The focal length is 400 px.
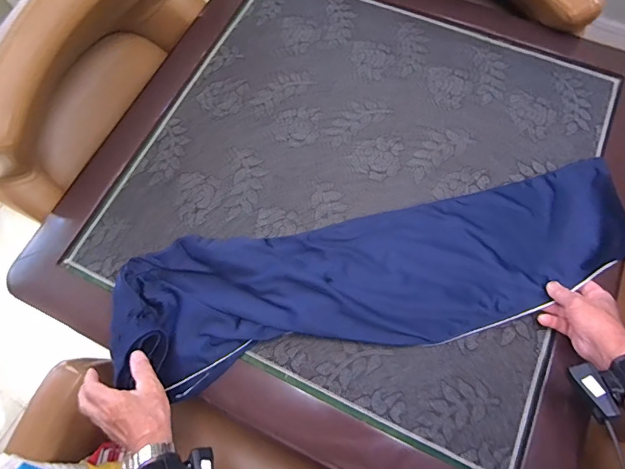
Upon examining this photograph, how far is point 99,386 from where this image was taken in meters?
0.553

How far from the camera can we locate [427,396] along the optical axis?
1.998 ft

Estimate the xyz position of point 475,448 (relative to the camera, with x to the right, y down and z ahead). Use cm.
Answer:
(23.5, 30.9, 58.0)

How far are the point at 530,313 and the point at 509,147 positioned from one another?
1.019 ft

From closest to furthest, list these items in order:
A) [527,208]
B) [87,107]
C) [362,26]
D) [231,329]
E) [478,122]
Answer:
[231,329], [527,208], [478,122], [362,26], [87,107]

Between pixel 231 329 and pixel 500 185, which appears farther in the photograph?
pixel 500 185

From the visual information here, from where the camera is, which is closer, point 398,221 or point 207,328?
point 207,328

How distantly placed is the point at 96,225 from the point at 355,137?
50.6 centimetres

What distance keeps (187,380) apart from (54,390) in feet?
0.976

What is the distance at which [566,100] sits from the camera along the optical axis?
2.560ft

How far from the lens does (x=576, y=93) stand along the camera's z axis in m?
0.786

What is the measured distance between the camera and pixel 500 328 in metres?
0.637

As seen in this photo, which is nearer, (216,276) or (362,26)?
(216,276)

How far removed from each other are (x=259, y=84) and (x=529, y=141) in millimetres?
539

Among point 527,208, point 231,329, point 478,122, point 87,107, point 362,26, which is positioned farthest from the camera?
point 87,107

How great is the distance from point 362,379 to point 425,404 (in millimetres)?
100

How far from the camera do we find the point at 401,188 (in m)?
0.737

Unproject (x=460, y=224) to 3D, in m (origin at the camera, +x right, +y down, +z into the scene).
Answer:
(0.255, -0.017, 0.692)

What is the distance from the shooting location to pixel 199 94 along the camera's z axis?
0.820 m

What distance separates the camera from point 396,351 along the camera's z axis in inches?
24.95

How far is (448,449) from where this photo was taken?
58.1cm

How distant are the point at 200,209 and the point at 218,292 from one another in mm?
169

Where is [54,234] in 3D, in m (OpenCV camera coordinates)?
(-0.480, 0.000, 0.750)
